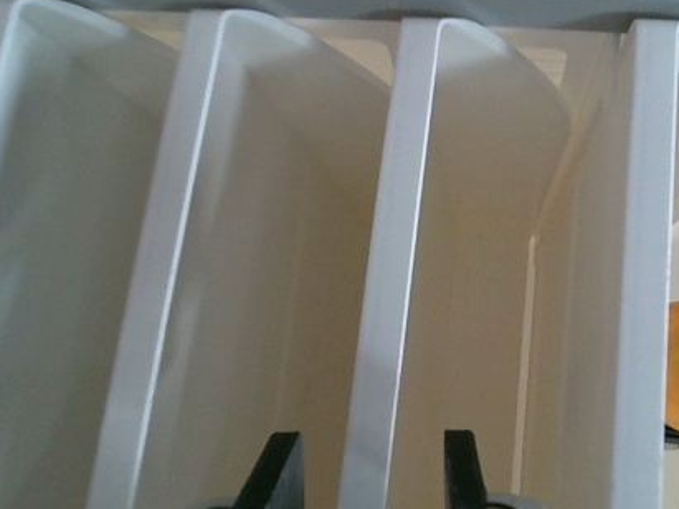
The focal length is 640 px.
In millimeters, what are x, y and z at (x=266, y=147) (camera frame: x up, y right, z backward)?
(39, -26, -236)

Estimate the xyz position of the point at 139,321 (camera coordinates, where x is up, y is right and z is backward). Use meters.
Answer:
(-0.018, -0.054, -0.183)

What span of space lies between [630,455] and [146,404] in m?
0.12

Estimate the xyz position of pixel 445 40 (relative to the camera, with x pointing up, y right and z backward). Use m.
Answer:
(0.066, 0.032, -0.191)

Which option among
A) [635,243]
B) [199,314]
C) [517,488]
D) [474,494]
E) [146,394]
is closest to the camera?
[474,494]

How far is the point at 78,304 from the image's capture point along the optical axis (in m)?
0.26

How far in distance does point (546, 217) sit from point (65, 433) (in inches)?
9.78

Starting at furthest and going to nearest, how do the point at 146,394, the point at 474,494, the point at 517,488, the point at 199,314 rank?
the point at 517,488, the point at 199,314, the point at 146,394, the point at 474,494

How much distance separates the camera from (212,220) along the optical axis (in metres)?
0.20

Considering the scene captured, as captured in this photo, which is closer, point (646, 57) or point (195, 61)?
point (646, 57)

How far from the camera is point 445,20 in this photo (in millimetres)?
185

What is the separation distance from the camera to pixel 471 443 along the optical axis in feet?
0.49

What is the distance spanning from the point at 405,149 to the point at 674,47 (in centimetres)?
8.0

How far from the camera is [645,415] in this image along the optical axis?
14.8 cm

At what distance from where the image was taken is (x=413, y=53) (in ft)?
0.61

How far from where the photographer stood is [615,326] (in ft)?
0.52

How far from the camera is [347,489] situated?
0.16m

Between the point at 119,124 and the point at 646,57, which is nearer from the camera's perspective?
the point at 646,57

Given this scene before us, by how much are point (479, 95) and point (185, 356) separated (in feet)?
0.43

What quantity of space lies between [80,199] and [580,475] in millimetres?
198

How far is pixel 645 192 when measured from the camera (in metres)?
0.16

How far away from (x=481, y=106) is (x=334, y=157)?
3.25 inches

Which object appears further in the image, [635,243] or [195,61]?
[195,61]
